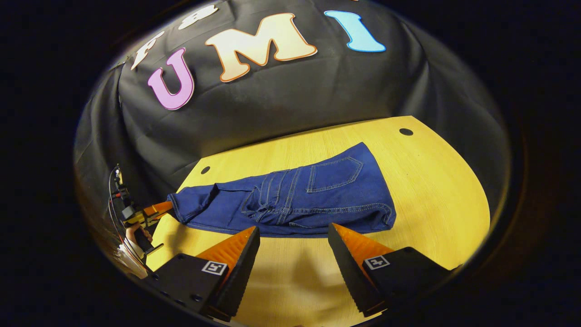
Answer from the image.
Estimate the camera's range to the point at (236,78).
The camera is 16.3 inches from the point at (236,78).
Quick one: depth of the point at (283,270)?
Approximately 8.2 inches.
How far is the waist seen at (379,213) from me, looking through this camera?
I'd estimate 7.7 inches.
